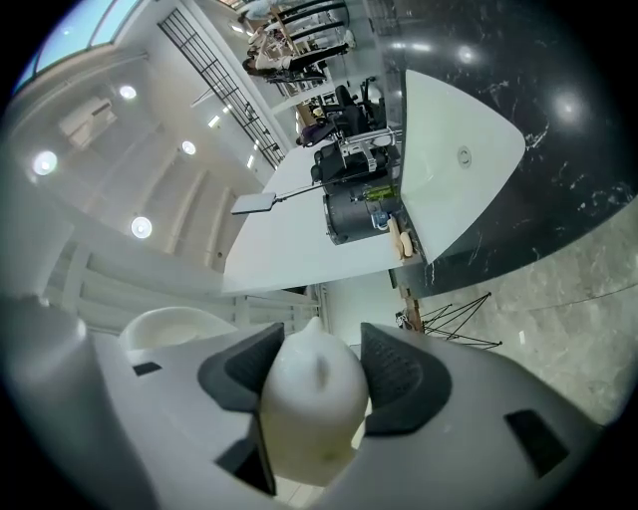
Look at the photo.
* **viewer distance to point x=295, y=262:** 58.6 inches
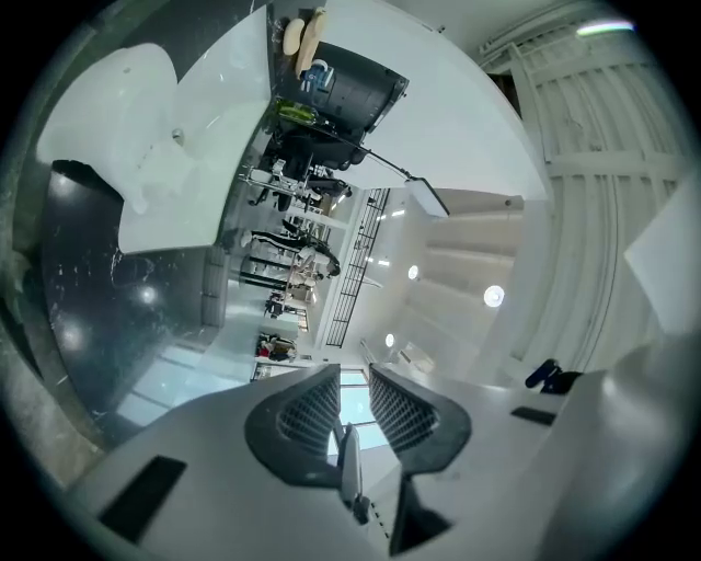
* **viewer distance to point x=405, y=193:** 231.7 inches
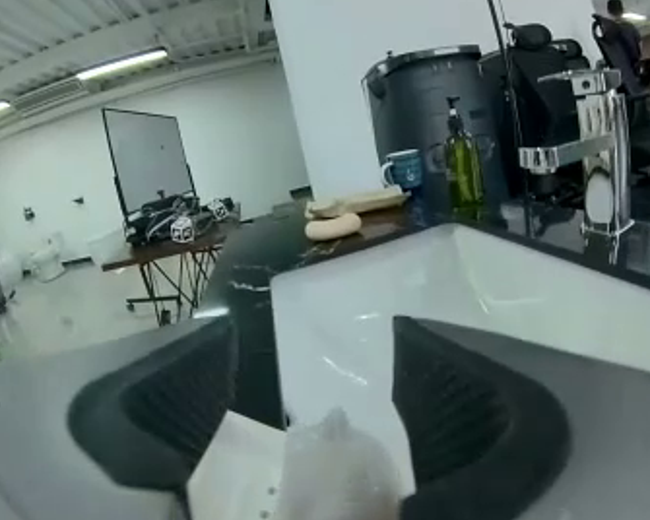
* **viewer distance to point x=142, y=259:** 47.1 inches
